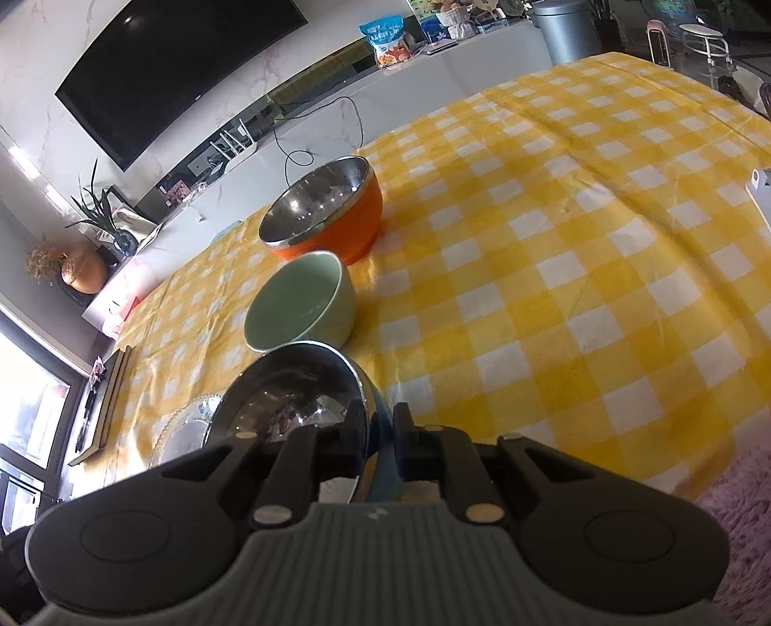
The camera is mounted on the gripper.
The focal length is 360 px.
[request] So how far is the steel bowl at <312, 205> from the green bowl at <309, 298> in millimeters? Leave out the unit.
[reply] 115
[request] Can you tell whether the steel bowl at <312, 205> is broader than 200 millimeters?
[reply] No.
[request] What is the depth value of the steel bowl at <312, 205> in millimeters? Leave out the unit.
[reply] 356
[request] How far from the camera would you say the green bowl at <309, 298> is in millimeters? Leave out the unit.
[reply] 304
